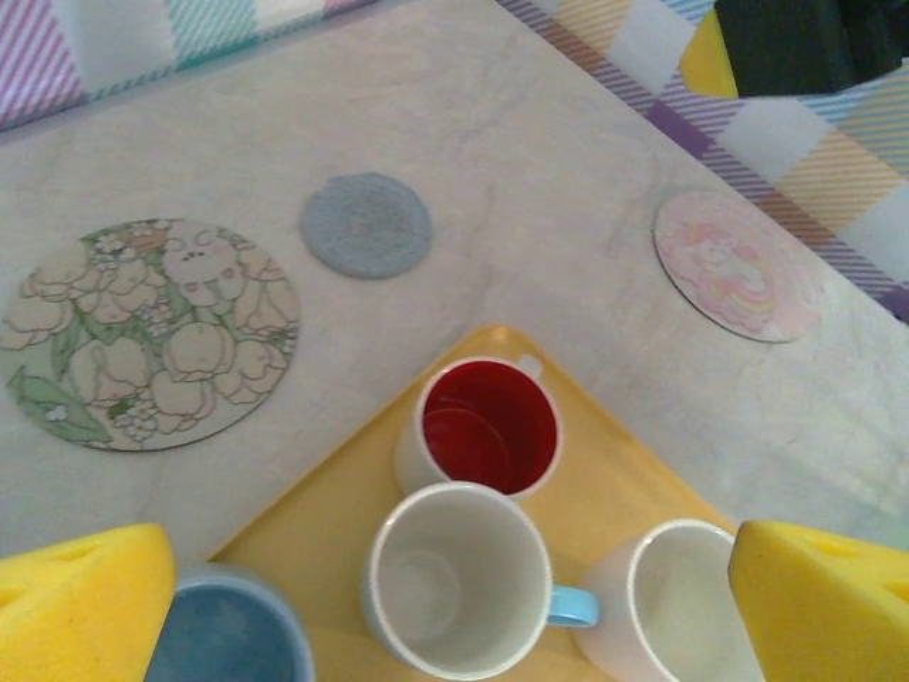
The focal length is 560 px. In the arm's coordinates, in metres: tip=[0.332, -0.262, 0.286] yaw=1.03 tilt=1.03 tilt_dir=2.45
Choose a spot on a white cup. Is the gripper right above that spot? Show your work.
White cup: at (671, 625)
Spot straight below the gripper: (336, 650)
Error right in the picture: about 0.197 m
Error up in the picture: about 0.013 m
Picture right, in the arm's axes = (cos(yaw), sin(yaw)) = (cos(1.03), sin(1.03)) = (0.515, 0.857)
Picture up, in the arm's axes = (-sin(yaw), cos(yaw)) = (-0.857, 0.515)
Move = error right * picture right + error up * picture up = 0.197 * (0.515, 0.857) + 0.013 * (-0.857, 0.515) = (0.090, 0.176) m
Target = tip + move = (0.332, -0.262) + (0.090, 0.176) = (0.422, -0.086) m
Length of the move = sqrt(0.090^2 + 0.176^2) = 0.198 m
Lined up (within 0.02 m)? 0.198 >= 0.02, so no
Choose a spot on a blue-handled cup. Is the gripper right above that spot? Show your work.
Blue-handled cup: at (459, 596)
Spot straight below the gripper: (336, 650)
Error right in the picture: about 0.069 m
Error up in the picture: about 0.030 m
Picture right, in the arm's axes = (cos(yaw), sin(yaw)) = (cos(1.03), sin(1.03)) = (0.515, 0.857)
Picture up, in the arm's axes = (-sin(yaw), cos(yaw)) = (-0.857, 0.515)
Move = error right * picture right + error up * picture up = 0.069 * (0.515, 0.857) + 0.030 * (-0.857, 0.515) = (0.010, 0.075) m
Target = tip + move = (0.332, -0.262) + (0.010, 0.075) = (0.342, -0.187) m
Length of the move = sqrt(0.010^2 + 0.075^2) = 0.076 m
Lined up (within 0.02 m)? 0.076 >= 0.02, so no
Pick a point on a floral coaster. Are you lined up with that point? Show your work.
Floral coaster: at (149, 334)
Spot straight below the gripper: (336, 650)
Error right in the picture: about -0.142 m
Error up in the picture: about 0.184 m
Picture right, in the arm's axes = (cos(yaw), sin(yaw)) = (cos(1.03), sin(1.03)) = (0.515, 0.857)
Picture up, in the arm's axes = (-sin(yaw), cos(yaw)) = (-0.857, 0.515)
Move = error right * picture right + error up * picture up = -0.142 * (0.515, 0.857) + 0.184 * (-0.857, 0.515) = (-0.231, -0.027) m
Target = tip + move = (0.332, -0.262) + (-0.231, -0.027) = (0.101, -0.289) m
Length of the move = sqrt((-0.231)^2 + (-0.027)^2) = 0.233 m
Lined up (within 0.02 m)? 0.233 >= 0.02, so no
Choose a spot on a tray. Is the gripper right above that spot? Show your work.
Tray: at (611, 490)
Spot straight below the gripper: (336, 650)
Error right in the picture: about 0.183 m
Error up in the picture: about 0.102 m
Picture right, in the arm's axes = (cos(yaw), sin(yaw)) = (cos(1.03), sin(1.03)) = (0.515, 0.857)
Picture up, in the arm's axes = (-sin(yaw), cos(yaw)) = (-0.857, 0.515)
Move = error right * picture right + error up * picture up = 0.183 * (0.515, 0.857) + 0.102 * (-0.857, 0.515) = (0.007, 0.209) m
Target = tip + move = (0.332, -0.262) + (0.007, 0.209) = (0.339, -0.053) m
Length of the move = sqrt(0.007^2 + 0.209^2) = 0.209 m
Lined up (within 0.02 m)? 0.209 >= 0.02, so no
